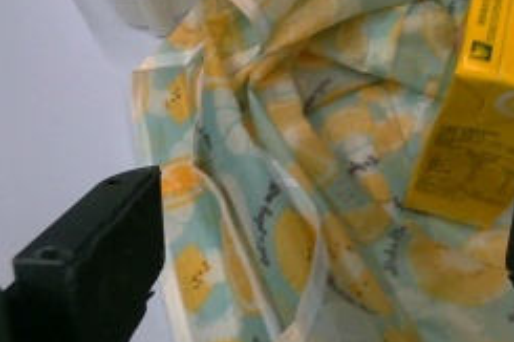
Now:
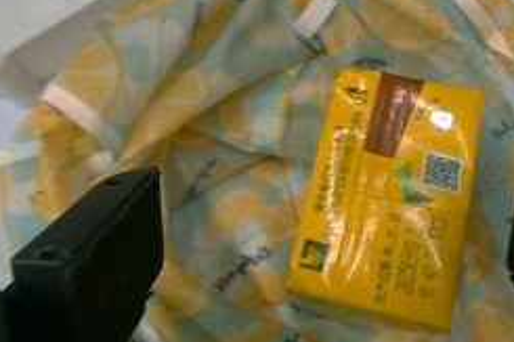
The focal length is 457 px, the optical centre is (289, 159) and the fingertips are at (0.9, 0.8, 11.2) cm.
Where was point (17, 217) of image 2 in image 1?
[154, 117]
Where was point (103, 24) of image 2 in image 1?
out of view
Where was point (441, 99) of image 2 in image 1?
out of view
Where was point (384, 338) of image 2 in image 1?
[486, 237]
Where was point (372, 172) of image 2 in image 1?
out of view
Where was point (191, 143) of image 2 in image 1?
[309, 65]
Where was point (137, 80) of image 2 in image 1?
out of view
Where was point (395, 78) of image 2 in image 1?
out of view
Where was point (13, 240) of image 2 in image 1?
[150, 134]
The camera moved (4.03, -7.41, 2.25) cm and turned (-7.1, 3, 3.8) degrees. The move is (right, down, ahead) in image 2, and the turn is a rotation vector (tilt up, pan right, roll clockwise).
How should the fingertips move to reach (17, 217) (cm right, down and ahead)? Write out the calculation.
In image 1: (154, 117)
Lens distortion: small
With the camera's turn undone = (154, 117) rotated by (7.1, -3, -3.8) degrees = (120, 68)
Parallax in y = 68 - 217 = -149 px
Pixels from centre = 68 - 159 = -91 px
Depth = (focal length * move down - pixels from centre * move ahead) / parallax = (457 * (-7.41) - (-91) * 2.25) / (-149) = (-3386.37 - (-204.75)) / (-149) = -3181.62 / (-149) = 21.4 cm
Right of the camera = (x - centre x) * depth / focal length = (17 - 289) * 21.4 / 457 = -12.7 cm
Down from the camera = (y - centre y) * depth / focal length = (217 - 159) * 21.4 / 457 = 2.7 cm
Offset = (right, down, depth) - fingertips = (-12.7, 2.7, 21.4) - (0.9, 0.8, 11.2) = (-13.6, 1.9, 10.2) cm
Is that point where the fingertips would close? no
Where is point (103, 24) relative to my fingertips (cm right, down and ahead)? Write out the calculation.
In image 1: out of view, so can't triangulate
Depth by eye ~ 17.9 cm
Right of the camera = (x - centre x) * depth / focal length = (103 - 289) * 17.9 / 457 = -7.3 cm
Down from the camera = (y - centre y) * depth / focal length = (24 - 159) * 17.9 / 457 = -5.3 cm
Offset = (right, down, depth) - fingertips = (-7.3, -5.3, 17.9) - (0.9, 0.8, 11.2) = (-8.2, -6.1, 6.7) cm
Is that point where the fingertips would close? no
